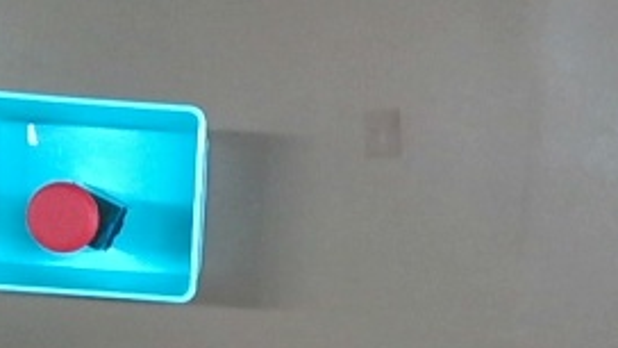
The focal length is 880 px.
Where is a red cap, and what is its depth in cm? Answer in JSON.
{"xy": [62, 208], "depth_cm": 47.5}
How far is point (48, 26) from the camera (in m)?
0.54
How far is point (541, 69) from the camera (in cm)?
55.9
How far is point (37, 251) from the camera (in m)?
0.55
